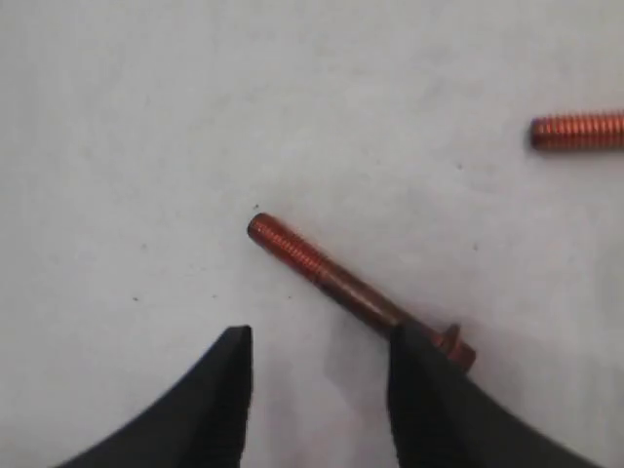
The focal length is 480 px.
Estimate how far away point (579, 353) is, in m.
0.134
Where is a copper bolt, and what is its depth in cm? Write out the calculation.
Position in the image: (341, 285)
Endpoints: (247, 228), (473, 361)
Size in the image = sqrt((473 - 247)^2 + (361 - 228)^2) = 262 px
Actual size: about 7.3 cm
Depth = focal length * actual size / size in the image = 480 * 7.3 / 262 = 13.4 cm
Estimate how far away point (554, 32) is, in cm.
13.3
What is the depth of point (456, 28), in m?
0.138
